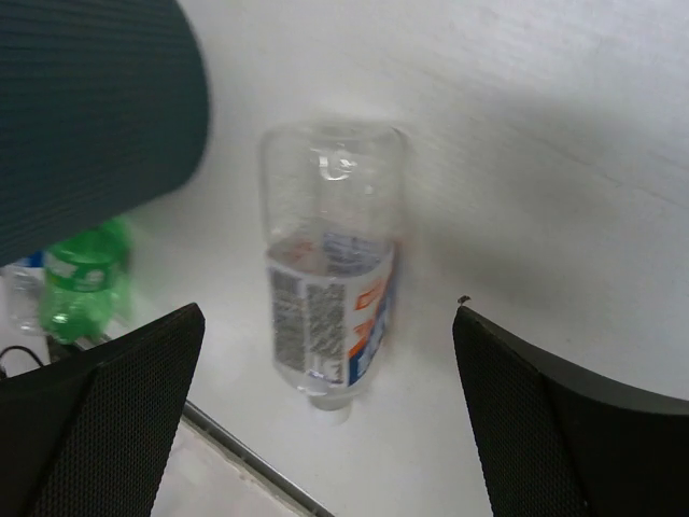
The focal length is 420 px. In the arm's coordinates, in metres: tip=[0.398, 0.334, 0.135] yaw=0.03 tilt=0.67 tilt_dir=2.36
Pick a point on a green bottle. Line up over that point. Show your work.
Green bottle: pixel (82, 264)
Going straight down, the gripper lands at: (431, 222)
Offset right in the image ≈ -0.289 m
Offset up in the image ≈ -0.071 m
Image right, in the arm's axes = (cos(yaw), sin(yaw)) = (cos(0.03), sin(0.03)) = (1.000, 0.030)
Image up, in the arm's axes = (-sin(yaw), cos(yaw)) = (-0.030, 1.000)
Move = offset right · image right + offset up · image up = -0.289 · (1.000, 0.030) + (-0.071) · (-0.030, 1.000) = (-0.287, -0.080) m
Goal = tip + move = (0.398, 0.334) + (-0.287, -0.080) = (0.111, 0.254) m
Distance to move = √((-0.287)² + (-0.080)²) = 0.298 m
Lined up before the move (within 0.02 m)? 0.298 ≥ 0.02, so no
